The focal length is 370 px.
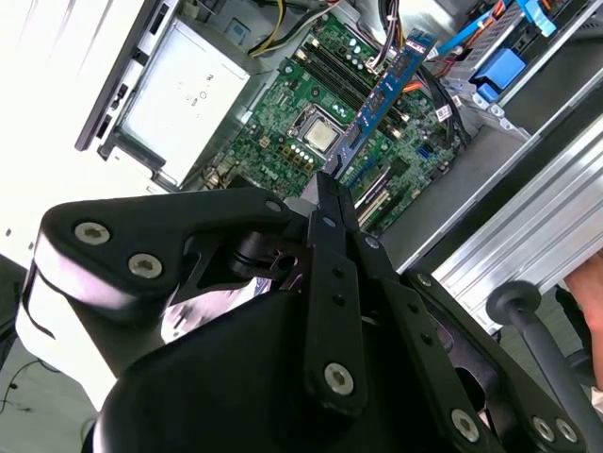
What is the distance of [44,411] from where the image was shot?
1859 millimetres

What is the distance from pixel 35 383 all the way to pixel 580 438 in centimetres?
229.1

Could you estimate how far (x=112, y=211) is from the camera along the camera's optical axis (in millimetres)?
83

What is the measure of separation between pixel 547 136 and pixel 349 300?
328mm

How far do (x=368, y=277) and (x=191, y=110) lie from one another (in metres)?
0.296

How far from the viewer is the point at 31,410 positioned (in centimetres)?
186.1

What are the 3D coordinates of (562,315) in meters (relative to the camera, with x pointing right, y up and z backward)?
(0.740, -0.260, -1.043)

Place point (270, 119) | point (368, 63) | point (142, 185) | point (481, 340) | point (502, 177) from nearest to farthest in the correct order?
point (481, 340) < point (502, 177) < point (142, 185) < point (368, 63) < point (270, 119)

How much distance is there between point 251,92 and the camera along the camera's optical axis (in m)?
0.447

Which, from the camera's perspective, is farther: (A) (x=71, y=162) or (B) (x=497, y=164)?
(A) (x=71, y=162)

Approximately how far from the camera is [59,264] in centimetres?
7.1

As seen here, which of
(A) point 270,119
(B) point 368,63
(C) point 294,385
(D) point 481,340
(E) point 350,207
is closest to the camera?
(C) point 294,385

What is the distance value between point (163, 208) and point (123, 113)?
31.0cm

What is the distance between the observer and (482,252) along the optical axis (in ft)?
1.853

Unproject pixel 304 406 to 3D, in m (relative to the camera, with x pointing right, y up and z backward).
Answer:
(0.001, -0.031, -0.063)

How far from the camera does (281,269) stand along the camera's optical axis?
11.7 cm

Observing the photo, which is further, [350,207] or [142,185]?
[142,185]

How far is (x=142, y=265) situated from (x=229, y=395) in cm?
3.1

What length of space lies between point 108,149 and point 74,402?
1966 millimetres

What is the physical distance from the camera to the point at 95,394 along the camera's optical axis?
73mm

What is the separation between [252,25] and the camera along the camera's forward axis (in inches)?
17.85

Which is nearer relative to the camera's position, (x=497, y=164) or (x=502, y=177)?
(x=502, y=177)

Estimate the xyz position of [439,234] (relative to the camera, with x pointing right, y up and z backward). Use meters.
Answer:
(0.138, -0.011, -0.371)
